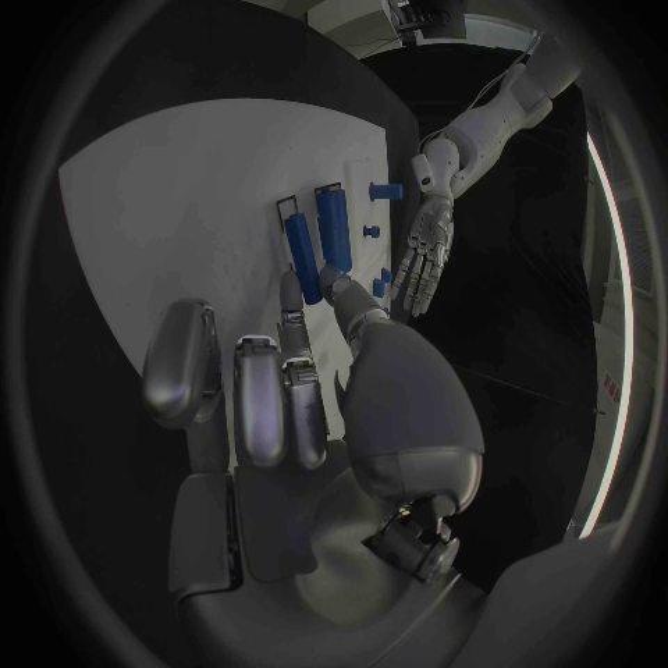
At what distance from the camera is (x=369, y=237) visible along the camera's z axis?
0.840ft

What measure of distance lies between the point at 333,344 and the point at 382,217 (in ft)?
0.645

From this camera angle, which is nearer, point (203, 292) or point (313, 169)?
point (203, 292)

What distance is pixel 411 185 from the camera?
427 millimetres

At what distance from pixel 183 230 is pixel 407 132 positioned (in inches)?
21.07

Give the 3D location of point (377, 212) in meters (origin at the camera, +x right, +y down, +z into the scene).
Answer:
(0.075, -0.154, 0.267)

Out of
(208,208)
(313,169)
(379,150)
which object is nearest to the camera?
(208,208)

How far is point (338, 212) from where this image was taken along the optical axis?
0.144 meters

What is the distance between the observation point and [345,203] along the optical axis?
0.147m

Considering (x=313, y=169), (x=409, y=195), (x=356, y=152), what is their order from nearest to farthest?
(x=313, y=169)
(x=356, y=152)
(x=409, y=195)

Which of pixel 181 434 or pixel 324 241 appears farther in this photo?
pixel 324 241

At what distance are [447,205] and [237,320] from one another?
0.392 meters

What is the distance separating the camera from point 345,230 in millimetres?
155

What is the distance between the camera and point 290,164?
0.129 m

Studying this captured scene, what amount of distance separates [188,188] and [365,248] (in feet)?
0.724

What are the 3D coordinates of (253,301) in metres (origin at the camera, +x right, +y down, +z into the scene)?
(-0.056, -0.019, 0.131)

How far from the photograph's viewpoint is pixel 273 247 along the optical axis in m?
0.135

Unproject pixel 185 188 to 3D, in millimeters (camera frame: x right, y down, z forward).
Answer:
(-82, -66, 76)

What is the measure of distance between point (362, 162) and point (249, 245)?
188 mm

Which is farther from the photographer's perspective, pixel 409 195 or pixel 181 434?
pixel 409 195

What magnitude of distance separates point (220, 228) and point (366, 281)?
0.717 ft

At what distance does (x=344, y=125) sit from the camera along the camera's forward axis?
169mm

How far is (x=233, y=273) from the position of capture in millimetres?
113
